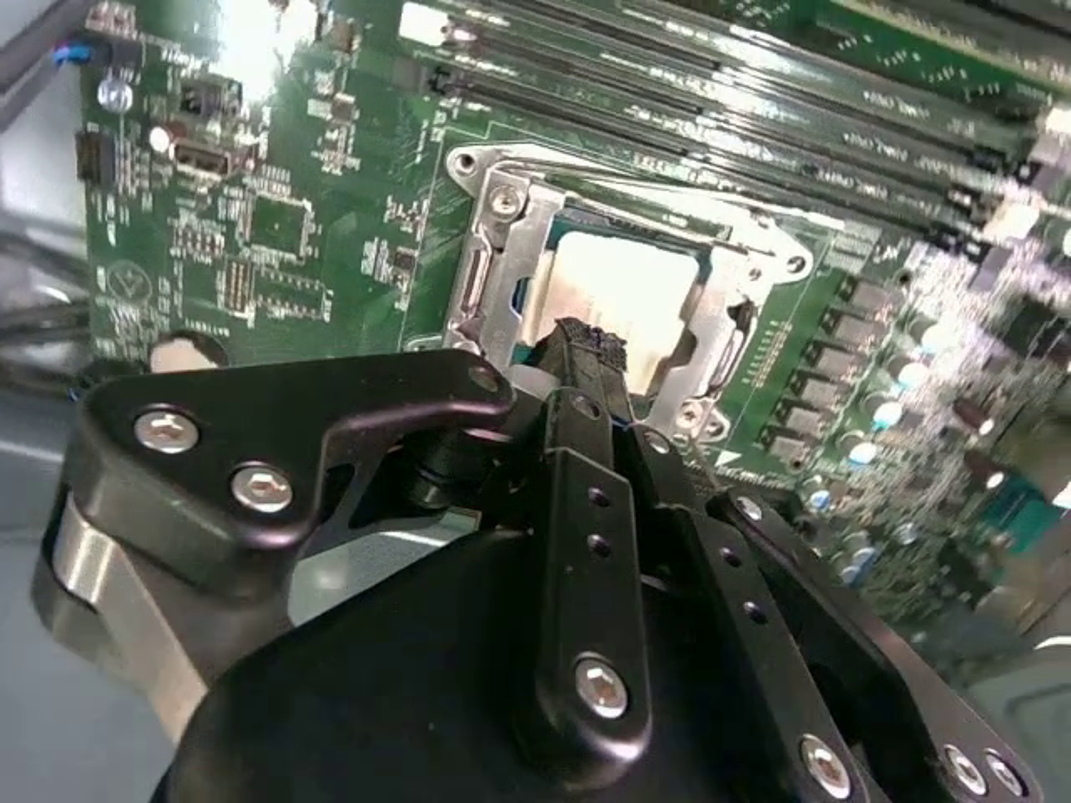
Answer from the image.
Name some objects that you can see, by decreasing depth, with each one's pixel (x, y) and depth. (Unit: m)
green motherboard: [876, 194], 0.173 m
metal CPU socket bracket: [519, 191], 0.169 m

